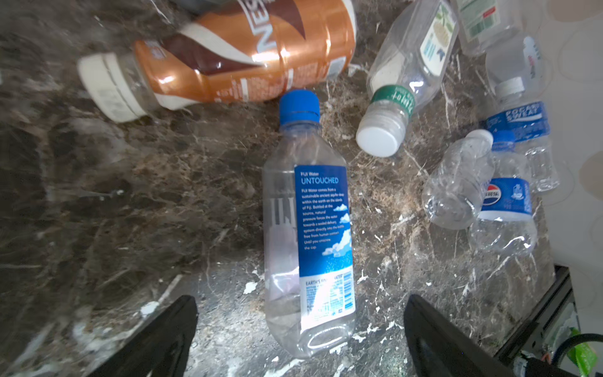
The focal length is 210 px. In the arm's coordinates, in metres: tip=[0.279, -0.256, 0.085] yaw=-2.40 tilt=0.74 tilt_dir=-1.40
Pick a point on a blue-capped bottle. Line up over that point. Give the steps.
Blue-capped bottle: pixel (308, 305)
Spot straight below the gripper: (266, 284)
Offset right in the picture ≈ 0.020 m
Offset up in the picture ≈ -0.009 m
Picture right, in the arm's axes = (cos(yaw), sin(yaw)) = (cos(-2.40), sin(-2.40)) = (-0.737, -0.675)
Picture up, in the arm's axes = (-sin(yaw), cos(yaw)) = (0.675, -0.737)
Move = offset right · picture right + offset up · picture up = 0.020 · (-0.737, -0.675) + (-0.009) · (0.675, -0.737) = (-0.021, -0.007) m
New position = tip + move = (0.279, -0.256) + (-0.021, -0.007) = (0.258, -0.263) m
Distance to move = √((-0.021)² + (-0.007)²) = 0.022 m
Already lined up (within 0.02 m)? 0.022 ≥ 0.02, so no
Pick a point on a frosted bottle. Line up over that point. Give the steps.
Frosted bottle: pixel (463, 153)
Spot straight below the gripper: (266, 284)
Offset right in the picture ≈ 0.265 m
Offset up in the picture ≈ 0.116 m
Picture right, in the arm's axes = (cos(yaw), sin(yaw)) = (cos(-2.40), sin(-2.40)) = (-0.737, -0.675)
Picture up, in the arm's axes = (-sin(yaw), cos(yaw)) = (0.675, -0.737)
Move = offset right · picture right + offset up · picture up = 0.265 · (-0.737, -0.675) + 0.116 · (0.675, -0.737) = (-0.117, -0.264) m
New position = tip + move = (0.279, -0.256) + (-0.117, -0.264) = (0.162, -0.520) m
Distance to move = √((-0.117)² + (-0.264)²) = 0.289 m
Already lined up (within 0.02 m)? 0.289 ≥ 0.02, so no
